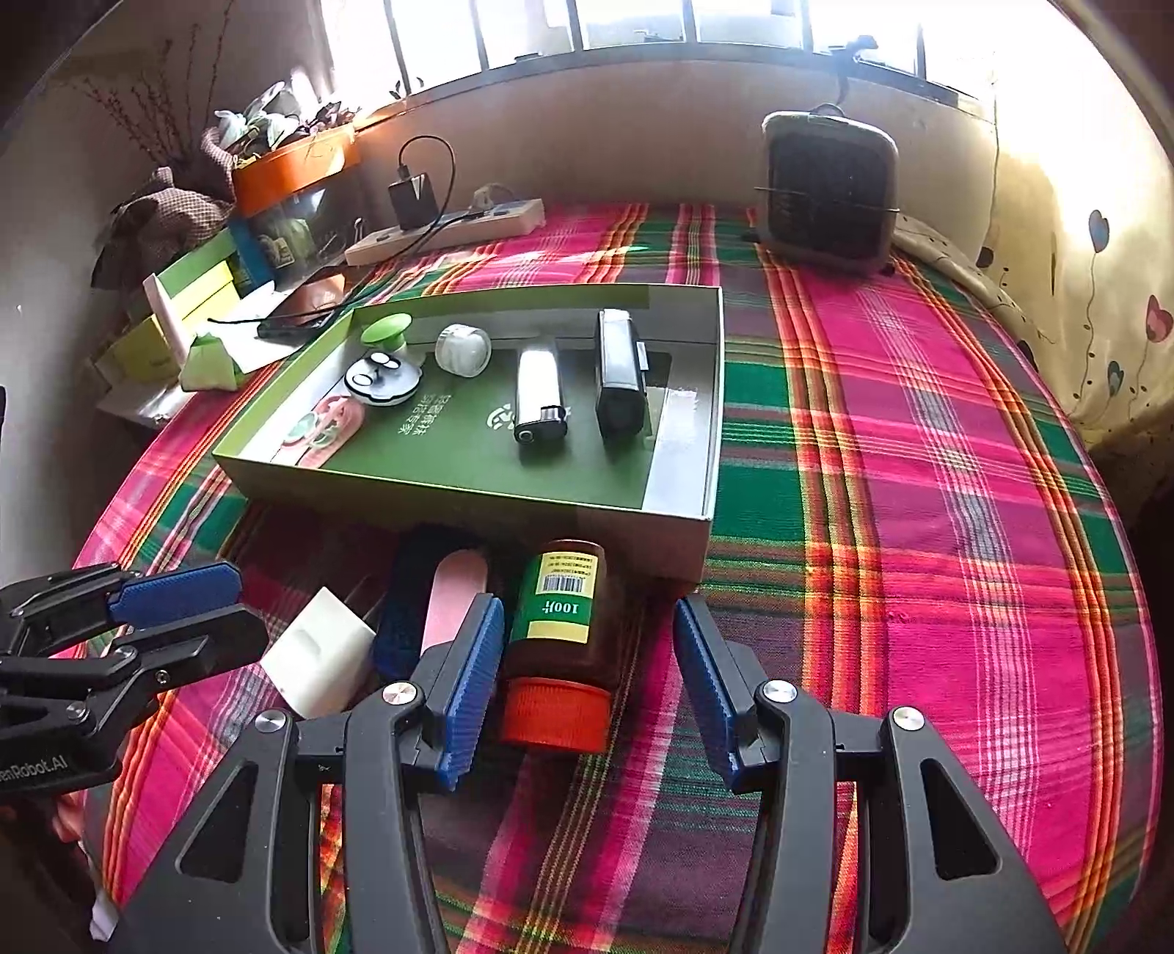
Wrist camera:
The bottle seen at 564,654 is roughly 29 mm across.
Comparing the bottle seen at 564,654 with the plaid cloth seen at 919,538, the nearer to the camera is the bottle.
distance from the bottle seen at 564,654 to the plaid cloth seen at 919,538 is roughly 141 mm
